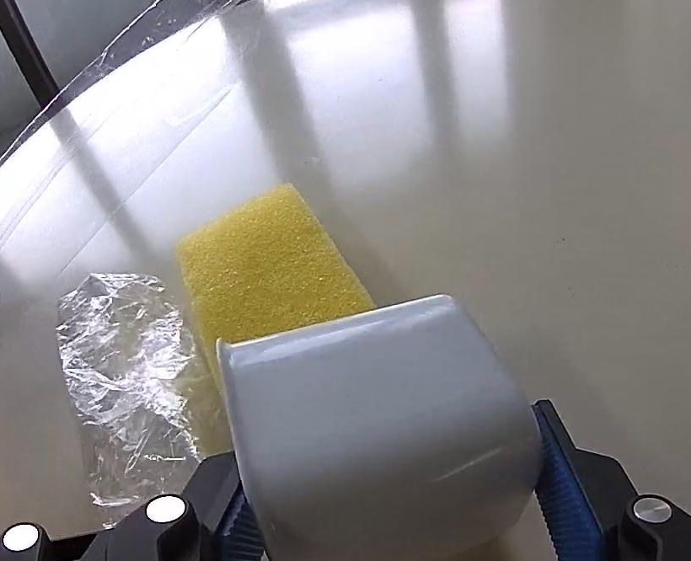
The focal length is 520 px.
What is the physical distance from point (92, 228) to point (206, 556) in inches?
10.28

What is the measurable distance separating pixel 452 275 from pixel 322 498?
0.12 meters

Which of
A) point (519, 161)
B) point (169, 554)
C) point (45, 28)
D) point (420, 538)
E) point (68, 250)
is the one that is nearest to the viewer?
point (169, 554)

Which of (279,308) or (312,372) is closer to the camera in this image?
(312,372)

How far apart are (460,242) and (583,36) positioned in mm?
218

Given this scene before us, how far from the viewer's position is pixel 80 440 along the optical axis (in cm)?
18.1

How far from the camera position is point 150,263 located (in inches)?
9.75

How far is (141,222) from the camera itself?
0.27 metres

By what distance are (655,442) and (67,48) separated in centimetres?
298.2

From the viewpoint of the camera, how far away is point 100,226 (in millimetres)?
286

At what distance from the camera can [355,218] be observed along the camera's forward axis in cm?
23.0

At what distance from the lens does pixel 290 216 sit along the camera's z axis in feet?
0.64

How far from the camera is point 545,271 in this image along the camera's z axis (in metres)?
0.18

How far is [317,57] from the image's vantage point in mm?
363

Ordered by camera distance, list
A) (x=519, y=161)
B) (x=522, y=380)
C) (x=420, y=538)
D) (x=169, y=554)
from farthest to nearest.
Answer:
(x=519, y=161) > (x=522, y=380) > (x=420, y=538) > (x=169, y=554)

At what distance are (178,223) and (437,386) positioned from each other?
20.3 centimetres

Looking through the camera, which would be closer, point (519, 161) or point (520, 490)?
point (520, 490)

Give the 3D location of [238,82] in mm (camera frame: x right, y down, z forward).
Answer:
(-83, -147, 368)

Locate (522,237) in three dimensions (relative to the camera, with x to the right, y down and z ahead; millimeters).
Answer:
(69, -17, 198)

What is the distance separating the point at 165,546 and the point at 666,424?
140mm

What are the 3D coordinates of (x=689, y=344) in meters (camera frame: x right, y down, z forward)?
(0.114, 0.022, 0.147)

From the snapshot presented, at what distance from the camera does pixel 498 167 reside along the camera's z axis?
23.0 cm

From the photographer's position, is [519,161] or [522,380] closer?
[522,380]
